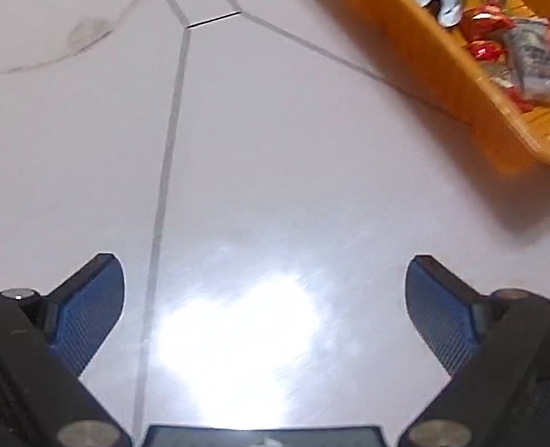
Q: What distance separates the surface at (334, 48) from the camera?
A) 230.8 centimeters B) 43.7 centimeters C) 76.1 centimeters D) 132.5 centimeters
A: B
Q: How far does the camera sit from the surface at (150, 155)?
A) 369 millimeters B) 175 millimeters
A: A
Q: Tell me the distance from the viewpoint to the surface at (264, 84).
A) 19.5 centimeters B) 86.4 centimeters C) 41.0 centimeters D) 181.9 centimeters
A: C
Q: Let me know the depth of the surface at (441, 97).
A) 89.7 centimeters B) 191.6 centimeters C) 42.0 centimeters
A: C
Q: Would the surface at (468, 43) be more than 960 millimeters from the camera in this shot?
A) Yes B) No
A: B
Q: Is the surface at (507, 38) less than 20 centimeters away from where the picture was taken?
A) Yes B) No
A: B
